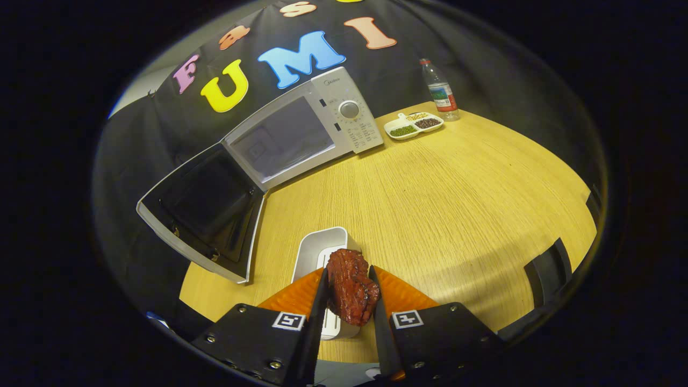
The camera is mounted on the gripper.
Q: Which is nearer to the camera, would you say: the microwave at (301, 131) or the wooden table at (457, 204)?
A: Looks like the wooden table.
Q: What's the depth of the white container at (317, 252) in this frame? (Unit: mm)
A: Estimated at 235 millimeters.
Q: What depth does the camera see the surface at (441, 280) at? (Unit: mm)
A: Looks like 147 millimeters.
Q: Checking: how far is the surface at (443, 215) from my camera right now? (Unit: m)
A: 0.203 meters.
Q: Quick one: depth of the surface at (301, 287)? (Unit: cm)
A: It's about 10.5 centimeters away.
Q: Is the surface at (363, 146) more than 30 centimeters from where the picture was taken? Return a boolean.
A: true
